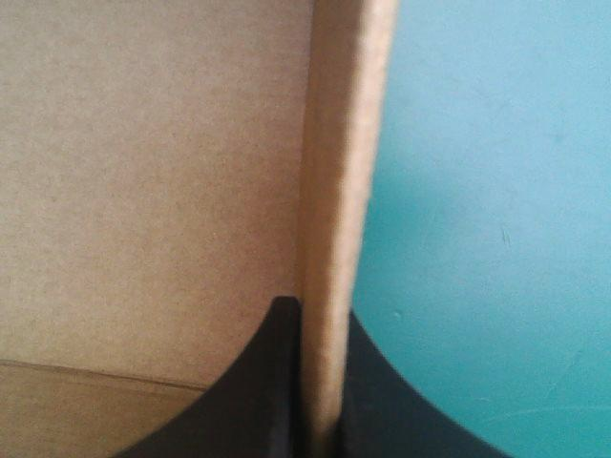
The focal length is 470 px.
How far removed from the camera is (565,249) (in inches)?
6.70

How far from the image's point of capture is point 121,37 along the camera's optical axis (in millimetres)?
159

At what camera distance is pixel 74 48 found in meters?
0.161

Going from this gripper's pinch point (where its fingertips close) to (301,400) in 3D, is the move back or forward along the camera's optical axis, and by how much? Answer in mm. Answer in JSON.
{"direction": "back", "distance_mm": 24}

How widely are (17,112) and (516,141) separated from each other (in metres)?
0.173

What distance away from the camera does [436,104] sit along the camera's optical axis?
162 mm

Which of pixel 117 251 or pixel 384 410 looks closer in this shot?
pixel 384 410

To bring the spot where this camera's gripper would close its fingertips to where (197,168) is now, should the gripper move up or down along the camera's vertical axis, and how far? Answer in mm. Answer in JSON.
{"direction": "up", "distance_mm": 46}

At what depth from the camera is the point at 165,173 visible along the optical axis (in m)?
0.169

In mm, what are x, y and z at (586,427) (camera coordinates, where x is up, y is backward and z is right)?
(-87, -186, 110)

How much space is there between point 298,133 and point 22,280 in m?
0.118

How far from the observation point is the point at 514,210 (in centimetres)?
16.8

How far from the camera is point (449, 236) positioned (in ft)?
0.564

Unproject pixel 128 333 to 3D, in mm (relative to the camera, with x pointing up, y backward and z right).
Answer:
(-48, -182, -67)

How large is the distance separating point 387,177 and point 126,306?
0.357 feet

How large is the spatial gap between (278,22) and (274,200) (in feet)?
0.198

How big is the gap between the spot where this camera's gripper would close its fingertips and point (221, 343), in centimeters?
7.0

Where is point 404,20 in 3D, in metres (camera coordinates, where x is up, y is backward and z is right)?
(0.062, -0.157, 0.033)

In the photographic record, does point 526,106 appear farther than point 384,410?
Yes

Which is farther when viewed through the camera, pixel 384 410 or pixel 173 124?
pixel 173 124

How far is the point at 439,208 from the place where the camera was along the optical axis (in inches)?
6.69

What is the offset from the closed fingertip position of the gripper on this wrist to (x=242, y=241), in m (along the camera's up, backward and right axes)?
(0.019, -0.051, -0.024)

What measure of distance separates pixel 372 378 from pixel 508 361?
12.3 cm

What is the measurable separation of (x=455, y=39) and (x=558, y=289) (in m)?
0.097

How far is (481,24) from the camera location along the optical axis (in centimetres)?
15.5
